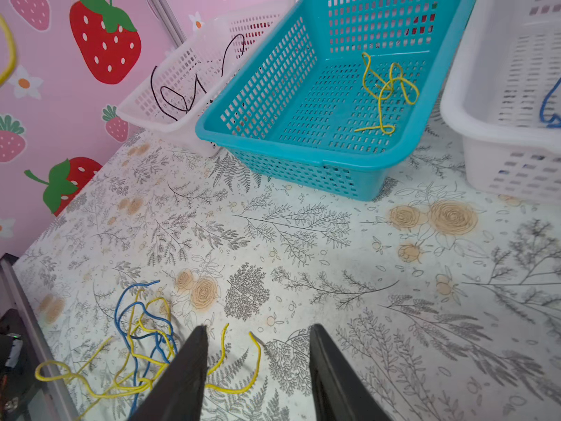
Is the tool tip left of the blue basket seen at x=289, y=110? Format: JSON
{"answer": true}

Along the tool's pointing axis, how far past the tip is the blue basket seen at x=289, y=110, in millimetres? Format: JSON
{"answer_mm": 389}

